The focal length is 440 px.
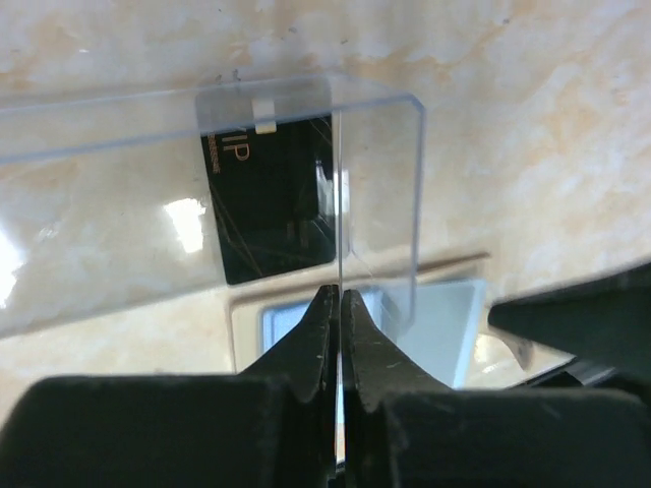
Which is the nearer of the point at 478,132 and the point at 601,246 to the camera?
the point at 478,132

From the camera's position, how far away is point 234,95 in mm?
175

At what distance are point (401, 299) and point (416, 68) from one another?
0.125m

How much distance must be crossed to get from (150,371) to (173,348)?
0.68 inches

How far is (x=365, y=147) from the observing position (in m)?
0.205

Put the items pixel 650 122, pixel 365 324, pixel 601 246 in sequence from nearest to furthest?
1. pixel 365 324
2. pixel 650 122
3. pixel 601 246

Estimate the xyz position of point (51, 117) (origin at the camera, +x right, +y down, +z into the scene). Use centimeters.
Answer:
(-9.7, -4.5, 15.8)

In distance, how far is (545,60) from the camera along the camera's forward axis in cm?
21.6

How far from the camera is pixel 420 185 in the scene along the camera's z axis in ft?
0.739

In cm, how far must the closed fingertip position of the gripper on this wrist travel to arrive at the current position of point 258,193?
7.1

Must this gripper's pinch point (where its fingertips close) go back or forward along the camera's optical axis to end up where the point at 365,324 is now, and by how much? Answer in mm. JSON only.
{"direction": "back", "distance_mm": 42}

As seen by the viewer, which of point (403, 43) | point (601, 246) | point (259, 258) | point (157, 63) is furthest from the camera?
point (601, 246)

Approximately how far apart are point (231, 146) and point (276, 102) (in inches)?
1.02

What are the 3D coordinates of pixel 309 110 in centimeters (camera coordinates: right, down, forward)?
(-0.7, -5.7, 18.7)

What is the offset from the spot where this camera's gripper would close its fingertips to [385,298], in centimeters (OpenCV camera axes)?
(2.9, 1.2, 10.1)

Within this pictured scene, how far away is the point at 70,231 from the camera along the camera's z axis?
178 mm

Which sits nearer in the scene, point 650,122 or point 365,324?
point 365,324

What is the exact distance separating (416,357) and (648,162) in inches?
7.82

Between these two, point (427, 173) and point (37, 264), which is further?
point (427, 173)

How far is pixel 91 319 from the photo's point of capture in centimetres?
19.8

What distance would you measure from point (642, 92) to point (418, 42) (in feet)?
0.513

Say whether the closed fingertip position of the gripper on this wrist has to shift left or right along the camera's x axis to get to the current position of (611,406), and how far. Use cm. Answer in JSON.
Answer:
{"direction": "right", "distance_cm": 1.6}

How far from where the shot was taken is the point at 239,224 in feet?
0.653

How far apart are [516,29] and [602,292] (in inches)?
5.50

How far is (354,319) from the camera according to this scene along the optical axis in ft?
0.364

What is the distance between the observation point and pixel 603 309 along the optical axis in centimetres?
12.9

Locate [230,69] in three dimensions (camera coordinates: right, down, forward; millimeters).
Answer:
(-37, -67, 170)
